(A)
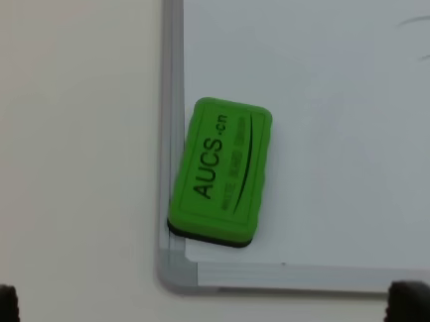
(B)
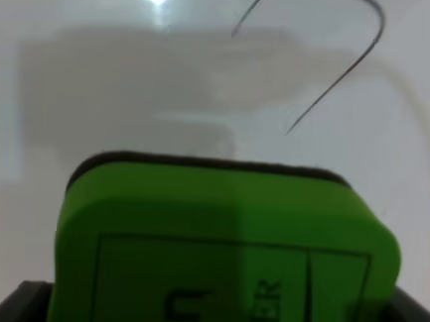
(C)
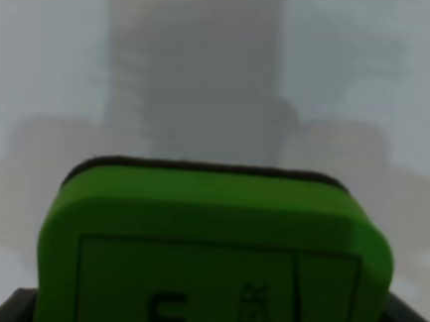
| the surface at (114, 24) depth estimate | 189 mm |
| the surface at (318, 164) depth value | 205 mm |
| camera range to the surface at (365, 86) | 192 mm |
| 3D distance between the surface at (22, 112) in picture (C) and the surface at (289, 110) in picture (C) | 90 mm |
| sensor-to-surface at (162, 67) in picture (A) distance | 485 mm |
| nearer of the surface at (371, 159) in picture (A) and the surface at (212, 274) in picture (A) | The surface at (212, 274) in picture (A) |
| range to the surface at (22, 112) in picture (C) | 204 mm |
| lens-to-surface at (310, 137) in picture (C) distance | 201 mm |
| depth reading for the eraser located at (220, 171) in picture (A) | 408 mm |
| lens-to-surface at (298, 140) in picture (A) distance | 459 mm |
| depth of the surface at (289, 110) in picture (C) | 197 mm |
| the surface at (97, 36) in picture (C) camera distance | 191 mm |
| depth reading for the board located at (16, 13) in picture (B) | 224 mm |
